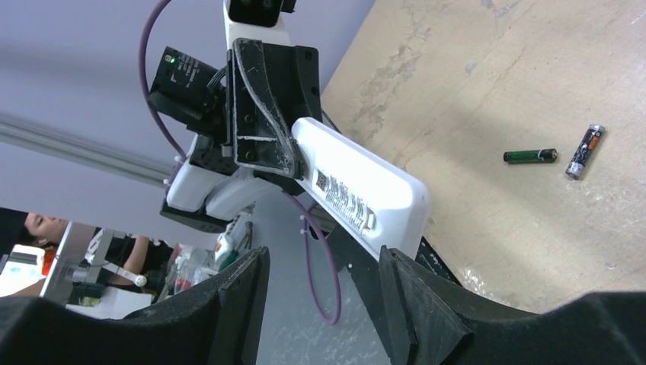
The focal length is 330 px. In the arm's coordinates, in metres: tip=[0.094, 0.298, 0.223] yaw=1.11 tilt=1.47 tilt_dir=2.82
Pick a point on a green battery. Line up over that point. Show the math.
Green battery: at (537, 156)
Where the gripper would land: (547, 308)
Gap right in the image ≈ 0.039 m (as if seen from straight overhead; perspective puts the point's pixel left of the landing spot)
Gap up in the image ≈ 0.118 m
Image right, in the arm's axes = (cos(yaw), sin(yaw)) = (cos(1.11), sin(1.11)) = (0.445, 0.896)
Image up, in the arm's axes = (-sin(yaw), cos(yaw)) = (-0.896, 0.445)
Move = gap right × image right + gap up × image up = 0.039 × (0.445, 0.896) + 0.118 × (-0.896, 0.445) = (-0.088, 0.087) m
New position = tip + move = (0.094, 0.298) + (-0.088, 0.087) = (0.006, 0.385) m
Length of the move = √((-0.088)² + 0.087²) = 0.124 m
Lined up before moving (within 0.02 m)? 0.124 ≥ 0.02, so no
